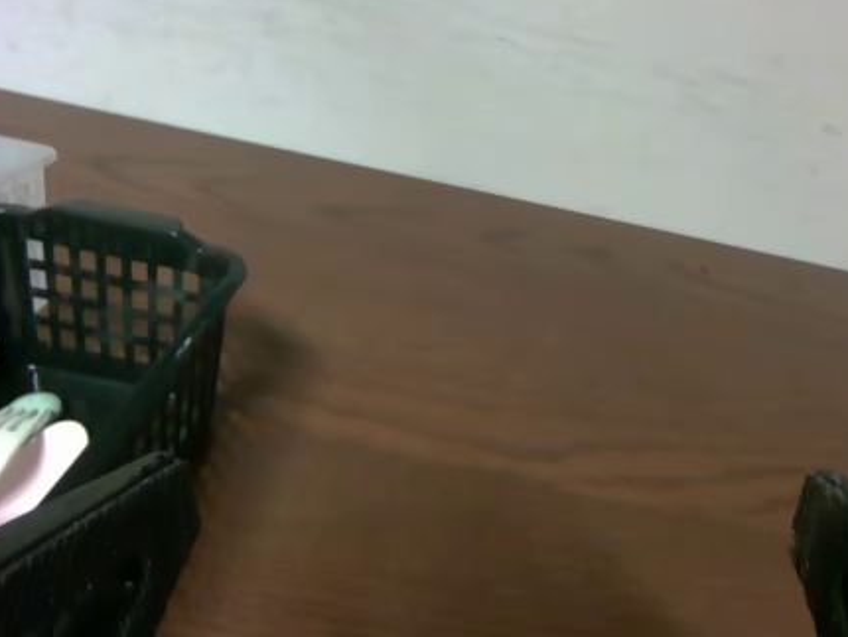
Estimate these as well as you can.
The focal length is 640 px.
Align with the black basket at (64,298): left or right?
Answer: It's left for the black basket at (64,298).
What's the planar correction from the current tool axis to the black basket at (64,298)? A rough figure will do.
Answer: Shift 0.20 m to the left and 0.06 m down.
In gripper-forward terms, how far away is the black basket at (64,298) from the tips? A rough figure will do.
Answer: Approximately 0.20 m.
